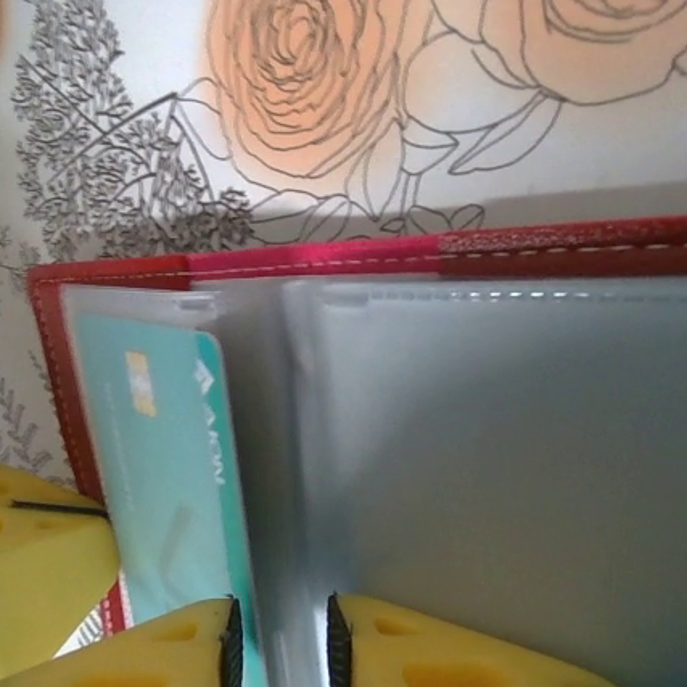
Relative to where the hand is now, is the wide cloudy sleeve @ (531, 531) left or right? Right.
Up or down from the gripper's aim in the wrist cam: how far to the wide cloudy sleeve @ (531, 531)? Roughly is fine. 26 mm up.
